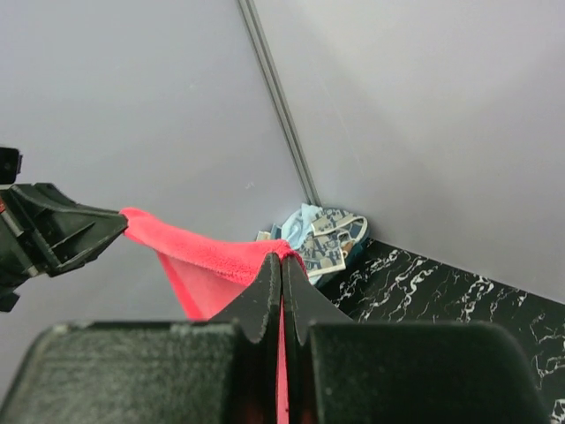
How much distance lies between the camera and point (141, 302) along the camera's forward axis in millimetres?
877

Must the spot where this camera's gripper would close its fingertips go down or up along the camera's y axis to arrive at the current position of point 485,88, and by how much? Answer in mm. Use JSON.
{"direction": "up", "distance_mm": 230}

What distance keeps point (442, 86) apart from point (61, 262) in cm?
64.4

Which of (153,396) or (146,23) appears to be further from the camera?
(146,23)

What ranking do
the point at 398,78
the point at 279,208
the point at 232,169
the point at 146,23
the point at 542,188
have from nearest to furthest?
the point at 542,188 < the point at 398,78 < the point at 146,23 < the point at 232,169 < the point at 279,208

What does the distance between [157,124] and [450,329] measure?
854 millimetres

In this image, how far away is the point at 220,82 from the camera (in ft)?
2.841

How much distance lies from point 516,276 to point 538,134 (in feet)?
1.114

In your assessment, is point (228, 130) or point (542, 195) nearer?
point (542, 195)

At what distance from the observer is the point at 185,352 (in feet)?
0.106

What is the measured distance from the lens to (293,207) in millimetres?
1122

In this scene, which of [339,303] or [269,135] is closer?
[339,303]

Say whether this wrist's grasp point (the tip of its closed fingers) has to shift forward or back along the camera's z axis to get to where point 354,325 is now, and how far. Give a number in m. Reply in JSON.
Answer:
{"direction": "back", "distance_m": 0.115}

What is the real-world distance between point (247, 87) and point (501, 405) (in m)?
0.962

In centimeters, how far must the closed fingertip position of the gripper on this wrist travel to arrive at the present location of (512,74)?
56.9

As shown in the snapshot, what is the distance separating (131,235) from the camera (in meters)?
0.345

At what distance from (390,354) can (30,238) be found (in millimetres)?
418

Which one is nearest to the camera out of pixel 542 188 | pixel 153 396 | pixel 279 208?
pixel 153 396

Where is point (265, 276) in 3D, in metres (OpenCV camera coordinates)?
(-0.007, 0.020, 0.113)

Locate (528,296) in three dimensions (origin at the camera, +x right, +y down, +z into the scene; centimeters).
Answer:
(52.1, 17.3, 73.6)

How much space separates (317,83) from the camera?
2.754ft

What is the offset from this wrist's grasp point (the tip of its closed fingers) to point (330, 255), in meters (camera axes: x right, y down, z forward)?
(0.117, 0.084, 0.746)

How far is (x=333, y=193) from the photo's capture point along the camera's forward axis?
3.495ft

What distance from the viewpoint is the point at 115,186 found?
0.771 m

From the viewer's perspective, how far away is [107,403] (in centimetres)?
3.0

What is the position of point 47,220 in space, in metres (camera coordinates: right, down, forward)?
(-0.249, 0.005, 0.357)

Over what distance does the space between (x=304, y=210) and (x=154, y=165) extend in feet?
1.601
